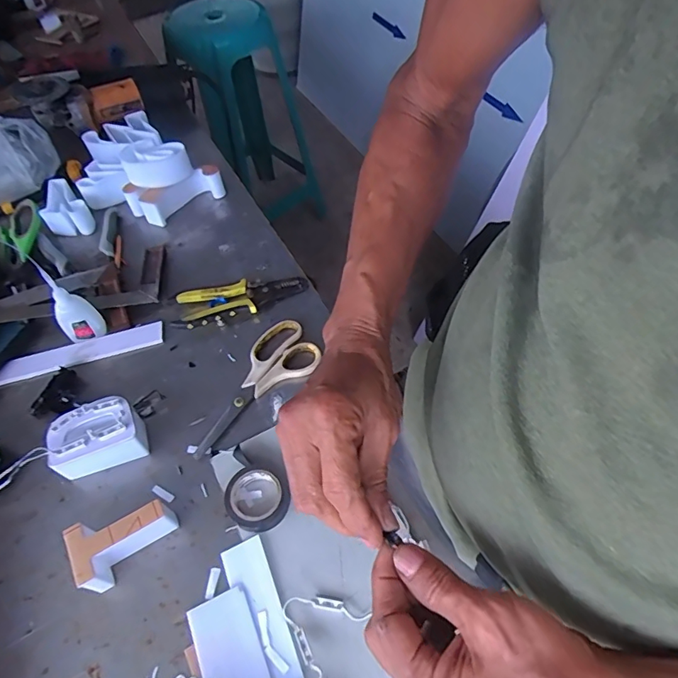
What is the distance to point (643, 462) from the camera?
0.222 metres

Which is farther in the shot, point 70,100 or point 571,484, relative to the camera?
point 70,100

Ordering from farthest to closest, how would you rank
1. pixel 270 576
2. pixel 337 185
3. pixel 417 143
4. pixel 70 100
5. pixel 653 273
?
pixel 337 185 → pixel 70 100 → pixel 270 576 → pixel 417 143 → pixel 653 273

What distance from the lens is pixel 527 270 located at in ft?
0.895

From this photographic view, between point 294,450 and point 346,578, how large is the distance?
20.7 centimetres

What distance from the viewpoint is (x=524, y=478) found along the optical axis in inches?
9.75

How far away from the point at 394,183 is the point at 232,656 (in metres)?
0.402

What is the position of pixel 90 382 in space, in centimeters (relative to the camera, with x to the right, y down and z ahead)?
(-29.1, 5.1, 56.6)

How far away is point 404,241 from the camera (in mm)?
371

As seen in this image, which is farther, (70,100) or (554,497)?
(70,100)

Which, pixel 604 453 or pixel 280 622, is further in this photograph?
pixel 280 622

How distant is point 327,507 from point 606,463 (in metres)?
0.149

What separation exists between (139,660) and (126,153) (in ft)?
2.056

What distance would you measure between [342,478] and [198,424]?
29.8cm

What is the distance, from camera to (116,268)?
2.121 feet

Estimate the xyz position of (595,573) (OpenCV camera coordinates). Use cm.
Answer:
(12.5, 11.4, 23.5)

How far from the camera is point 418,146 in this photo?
381mm

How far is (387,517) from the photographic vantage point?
0.292m

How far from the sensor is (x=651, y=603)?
0.734 ft

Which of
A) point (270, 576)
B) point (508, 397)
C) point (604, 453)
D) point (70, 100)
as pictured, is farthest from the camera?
point (70, 100)

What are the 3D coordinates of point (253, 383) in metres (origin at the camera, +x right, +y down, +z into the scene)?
(-0.096, 0.051, 0.542)

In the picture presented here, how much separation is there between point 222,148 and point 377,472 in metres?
1.134

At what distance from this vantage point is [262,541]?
44.7 cm
